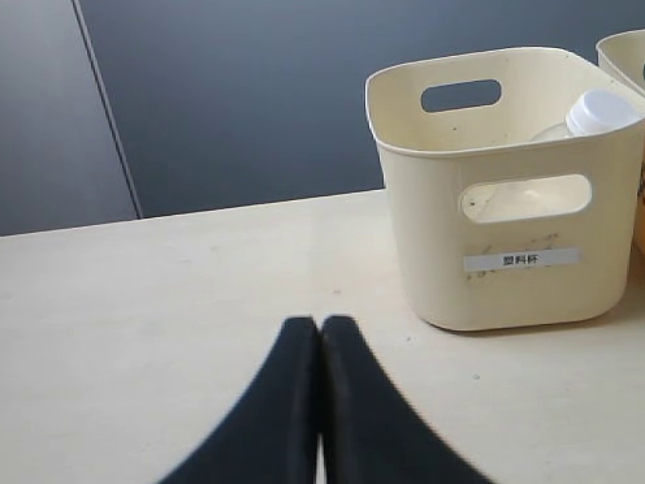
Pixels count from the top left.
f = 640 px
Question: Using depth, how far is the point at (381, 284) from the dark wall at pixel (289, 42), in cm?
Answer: 54.5 centimeters

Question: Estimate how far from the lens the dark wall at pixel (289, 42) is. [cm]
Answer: Maybe 96.8 centimeters.

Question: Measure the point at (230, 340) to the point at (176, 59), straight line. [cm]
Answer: approx 61.5 centimeters

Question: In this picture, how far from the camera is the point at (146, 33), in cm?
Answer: 97.0 centimeters from the camera.

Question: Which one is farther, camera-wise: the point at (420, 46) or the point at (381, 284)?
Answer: The point at (420, 46), it's more distant.

